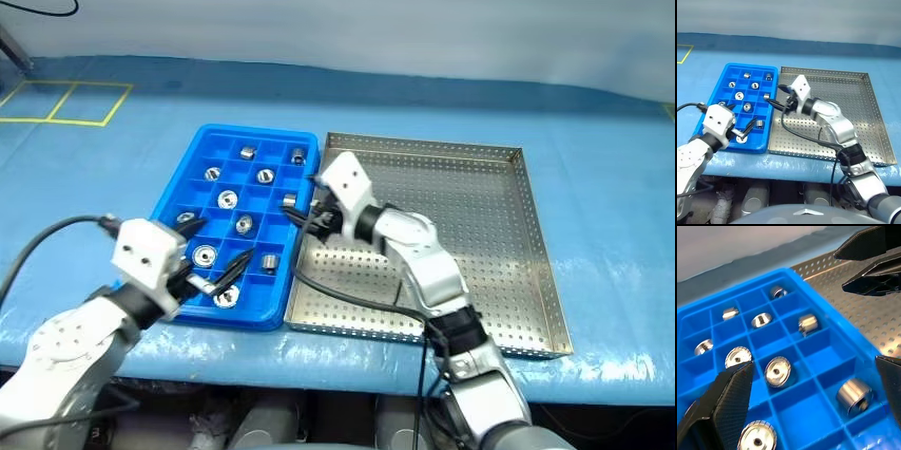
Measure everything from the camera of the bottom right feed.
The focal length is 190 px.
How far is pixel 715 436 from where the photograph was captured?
0.203 ft

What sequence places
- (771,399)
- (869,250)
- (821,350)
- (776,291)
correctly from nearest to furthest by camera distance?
(869,250) → (771,399) → (821,350) → (776,291)

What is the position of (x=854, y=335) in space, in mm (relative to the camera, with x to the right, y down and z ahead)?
(79, -3, 219)

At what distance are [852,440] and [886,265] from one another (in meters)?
0.151

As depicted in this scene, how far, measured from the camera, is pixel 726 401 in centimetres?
6.8

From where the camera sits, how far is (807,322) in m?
0.279

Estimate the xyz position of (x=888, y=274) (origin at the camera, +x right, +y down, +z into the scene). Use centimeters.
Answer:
(6.4, -4.1, 11.5)

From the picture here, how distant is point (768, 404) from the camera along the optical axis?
203 mm

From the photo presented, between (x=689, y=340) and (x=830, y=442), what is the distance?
0.782 feet

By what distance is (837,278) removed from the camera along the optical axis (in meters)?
0.411

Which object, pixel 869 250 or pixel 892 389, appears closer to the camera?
pixel 892 389

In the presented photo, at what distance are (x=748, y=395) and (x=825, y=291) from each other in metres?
0.322

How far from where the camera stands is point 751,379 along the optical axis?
0.098m

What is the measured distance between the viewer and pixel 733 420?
0.073 metres

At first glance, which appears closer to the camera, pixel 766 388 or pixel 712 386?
pixel 712 386

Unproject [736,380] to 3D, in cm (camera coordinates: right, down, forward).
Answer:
(-2.2, 1.8, 8.0)

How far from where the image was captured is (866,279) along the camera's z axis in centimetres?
12.3

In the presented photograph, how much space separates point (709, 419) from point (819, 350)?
22.0 centimetres

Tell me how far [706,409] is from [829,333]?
222 millimetres

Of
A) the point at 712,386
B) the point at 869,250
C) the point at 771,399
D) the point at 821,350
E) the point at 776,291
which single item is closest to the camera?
the point at 712,386

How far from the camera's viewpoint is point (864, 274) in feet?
0.401

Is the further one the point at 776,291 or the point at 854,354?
the point at 776,291

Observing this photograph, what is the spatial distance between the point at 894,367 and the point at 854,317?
0.815 feet
